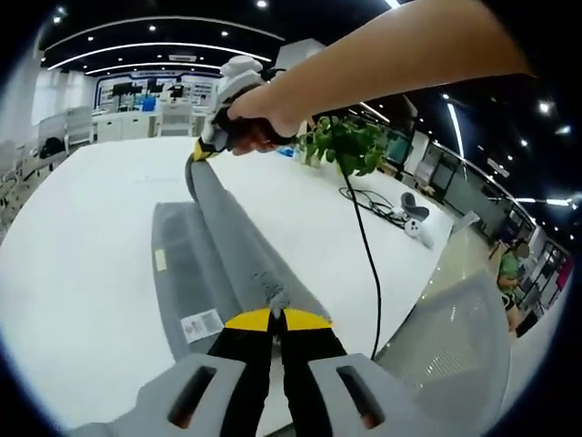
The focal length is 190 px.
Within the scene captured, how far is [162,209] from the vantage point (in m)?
0.344

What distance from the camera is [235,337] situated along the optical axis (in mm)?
76

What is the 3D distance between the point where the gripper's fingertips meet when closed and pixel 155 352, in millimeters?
166

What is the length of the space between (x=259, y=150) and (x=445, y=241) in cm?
88.4

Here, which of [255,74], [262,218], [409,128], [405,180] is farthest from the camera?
[405,180]

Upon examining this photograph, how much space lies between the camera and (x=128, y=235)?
0.257 metres

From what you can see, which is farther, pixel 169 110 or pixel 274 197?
pixel 169 110

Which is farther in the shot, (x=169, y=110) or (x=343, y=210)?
(x=169, y=110)

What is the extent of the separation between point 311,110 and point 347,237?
335 millimetres

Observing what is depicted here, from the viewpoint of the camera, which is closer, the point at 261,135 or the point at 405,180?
the point at 261,135

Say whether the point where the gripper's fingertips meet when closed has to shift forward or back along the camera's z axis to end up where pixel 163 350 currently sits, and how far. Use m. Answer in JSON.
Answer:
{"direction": "forward", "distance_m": 0.020}

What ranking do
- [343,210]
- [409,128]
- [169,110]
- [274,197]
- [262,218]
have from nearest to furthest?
[262,218] < [274,197] < [343,210] < [409,128] < [169,110]

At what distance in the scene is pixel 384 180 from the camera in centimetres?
131.0

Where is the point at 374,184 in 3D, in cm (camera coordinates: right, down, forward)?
(53.3, -22.9, 106.4)

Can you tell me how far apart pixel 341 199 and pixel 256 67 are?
0.529 metres

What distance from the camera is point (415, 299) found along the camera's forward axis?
316 mm

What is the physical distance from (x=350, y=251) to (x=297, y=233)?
0.124 metres

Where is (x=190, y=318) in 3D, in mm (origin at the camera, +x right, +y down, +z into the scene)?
(-115, 115, 192)

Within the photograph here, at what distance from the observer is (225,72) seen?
8.32 inches

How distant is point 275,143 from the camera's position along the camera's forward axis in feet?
0.866

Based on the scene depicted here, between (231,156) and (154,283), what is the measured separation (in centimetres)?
66.9

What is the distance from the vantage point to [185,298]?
0.212 meters

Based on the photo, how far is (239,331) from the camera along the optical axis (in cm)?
8.1

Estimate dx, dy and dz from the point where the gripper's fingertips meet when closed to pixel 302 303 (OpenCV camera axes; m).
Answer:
(0.026, 0.064, 0.130)

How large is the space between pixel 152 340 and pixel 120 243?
185 mm

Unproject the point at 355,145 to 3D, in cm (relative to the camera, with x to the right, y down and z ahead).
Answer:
(27.8, -30.9, 69.7)

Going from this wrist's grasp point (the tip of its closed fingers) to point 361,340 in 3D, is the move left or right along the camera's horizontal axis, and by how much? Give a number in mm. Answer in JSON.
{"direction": "right", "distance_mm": 110}
